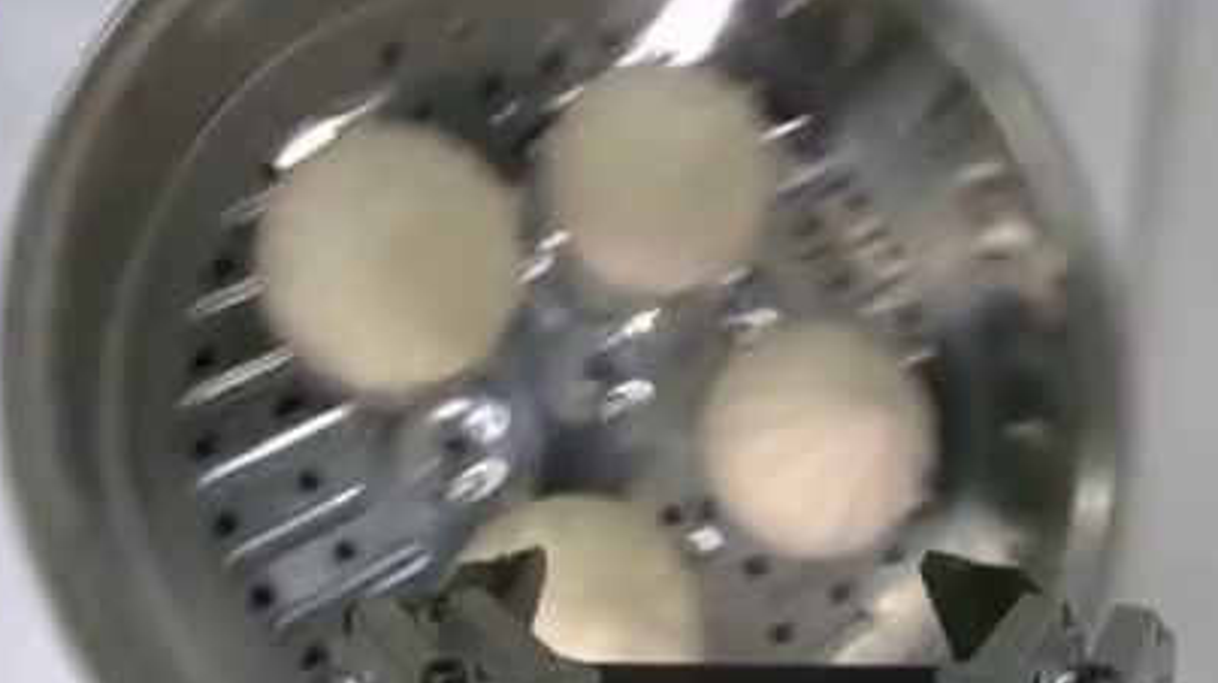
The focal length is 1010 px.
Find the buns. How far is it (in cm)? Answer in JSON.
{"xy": [657, 170], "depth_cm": 30.1}
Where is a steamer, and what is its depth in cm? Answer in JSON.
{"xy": [80, 234], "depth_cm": 23.3}
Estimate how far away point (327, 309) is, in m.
0.275
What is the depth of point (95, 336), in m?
0.252
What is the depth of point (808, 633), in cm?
32.7
